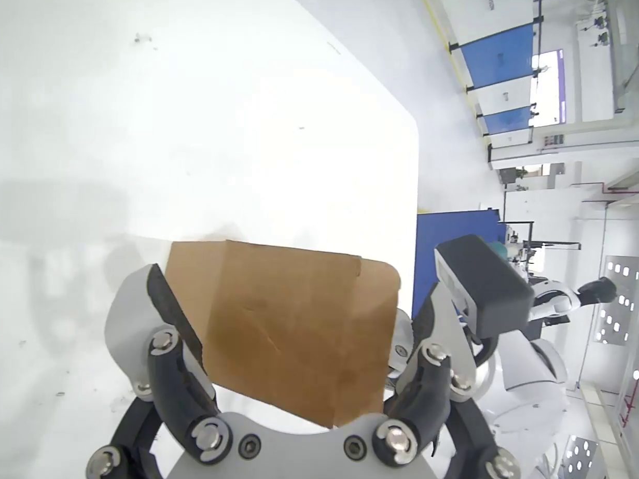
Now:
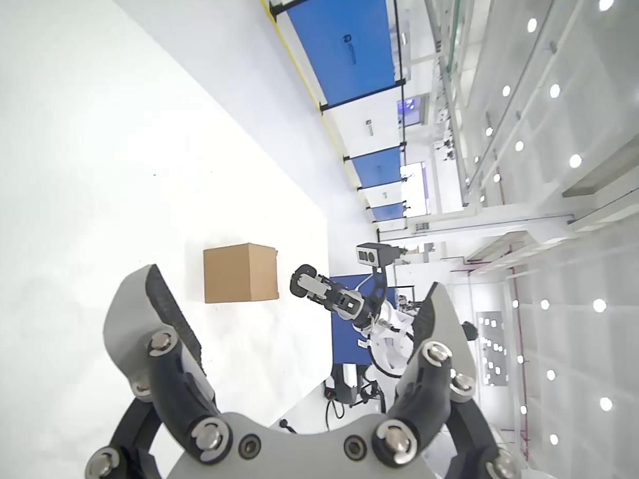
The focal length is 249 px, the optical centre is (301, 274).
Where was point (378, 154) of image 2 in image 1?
[501, 37]
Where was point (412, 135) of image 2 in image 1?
[547, 11]
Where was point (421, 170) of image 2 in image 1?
[557, 61]
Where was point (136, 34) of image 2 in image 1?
out of view
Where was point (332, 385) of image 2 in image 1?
hidden
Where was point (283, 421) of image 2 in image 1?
hidden
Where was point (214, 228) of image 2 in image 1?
[160, 171]
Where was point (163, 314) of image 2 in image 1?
on the gripper
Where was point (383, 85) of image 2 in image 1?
out of view
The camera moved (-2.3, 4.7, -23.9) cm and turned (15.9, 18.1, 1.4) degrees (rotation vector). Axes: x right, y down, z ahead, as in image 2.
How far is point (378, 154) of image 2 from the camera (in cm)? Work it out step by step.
Same point in image 1: (501, 37)
Lens distortion: too large to triangulate
Depth ≈ 430.4 cm
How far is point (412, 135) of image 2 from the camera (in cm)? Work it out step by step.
Same point in image 1: (547, 11)
Lens distortion: too large to triangulate
Depth ≈ 569.0 cm
